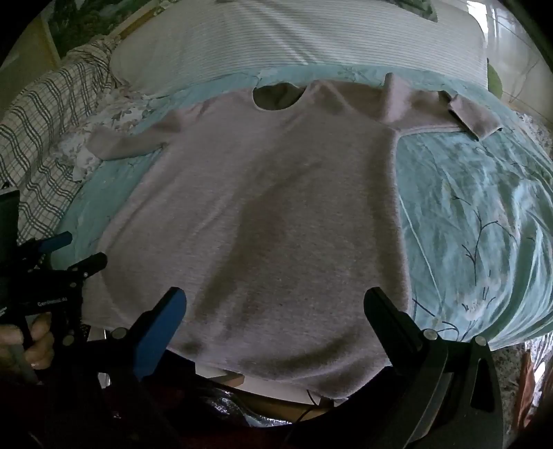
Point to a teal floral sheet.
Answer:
[484,223]

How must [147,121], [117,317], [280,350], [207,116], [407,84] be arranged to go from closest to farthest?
[280,350] → [117,317] → [407,84] → [207,116] → [147,121]

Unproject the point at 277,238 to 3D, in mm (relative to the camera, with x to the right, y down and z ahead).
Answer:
(4, 7, 205)

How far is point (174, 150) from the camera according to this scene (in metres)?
0.36

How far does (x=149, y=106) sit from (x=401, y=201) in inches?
34.23

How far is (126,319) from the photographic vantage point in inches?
7.41

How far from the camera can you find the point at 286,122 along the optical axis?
0.35 m

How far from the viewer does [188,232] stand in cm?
23.5

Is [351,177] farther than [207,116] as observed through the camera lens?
No

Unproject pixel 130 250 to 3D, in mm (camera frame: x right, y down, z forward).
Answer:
(-182, 25, 227)

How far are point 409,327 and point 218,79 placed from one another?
785mm

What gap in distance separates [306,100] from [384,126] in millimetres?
193

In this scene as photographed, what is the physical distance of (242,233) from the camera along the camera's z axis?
0.22 meters

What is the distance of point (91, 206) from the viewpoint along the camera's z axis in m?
0.40

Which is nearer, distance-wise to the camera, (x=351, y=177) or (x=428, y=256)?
(x=428, y=256)

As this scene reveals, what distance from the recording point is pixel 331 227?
0.20 metres

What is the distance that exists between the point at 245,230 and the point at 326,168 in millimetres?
129

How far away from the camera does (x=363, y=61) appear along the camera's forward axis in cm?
47.4
